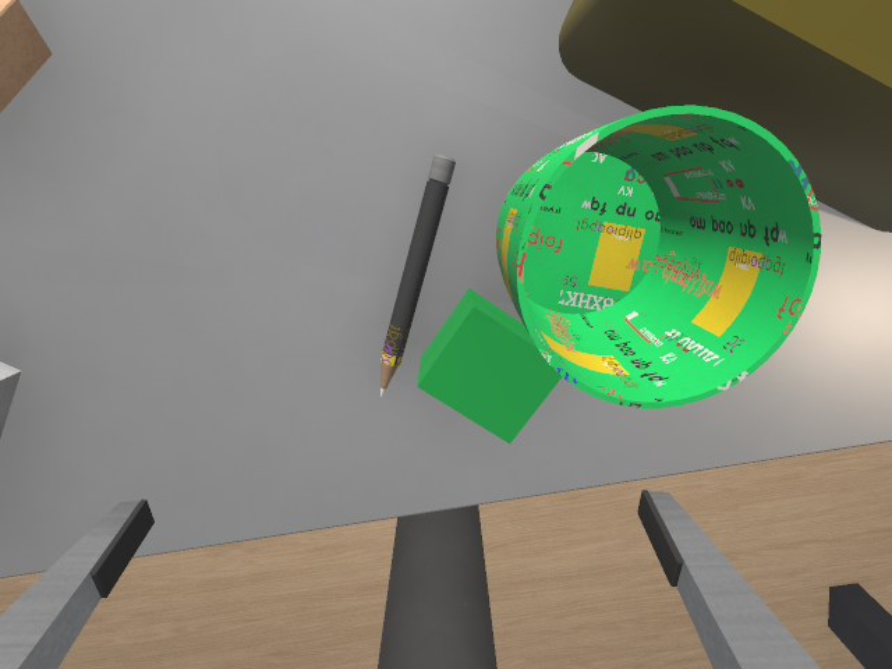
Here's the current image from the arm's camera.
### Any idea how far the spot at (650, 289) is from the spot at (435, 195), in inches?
3.4 inches

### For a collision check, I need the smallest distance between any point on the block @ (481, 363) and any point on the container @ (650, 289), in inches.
0.3 inches

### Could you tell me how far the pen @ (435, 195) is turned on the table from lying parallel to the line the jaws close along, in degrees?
73°

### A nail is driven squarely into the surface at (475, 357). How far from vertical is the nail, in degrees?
0°

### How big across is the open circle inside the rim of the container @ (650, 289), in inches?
2.6 inches

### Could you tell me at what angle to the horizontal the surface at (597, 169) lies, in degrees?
0°

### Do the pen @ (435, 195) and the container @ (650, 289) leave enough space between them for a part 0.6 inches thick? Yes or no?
Yes

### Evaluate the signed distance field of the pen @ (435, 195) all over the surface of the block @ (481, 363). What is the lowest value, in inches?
0.3 inches

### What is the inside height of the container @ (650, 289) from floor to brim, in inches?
3.1 inches

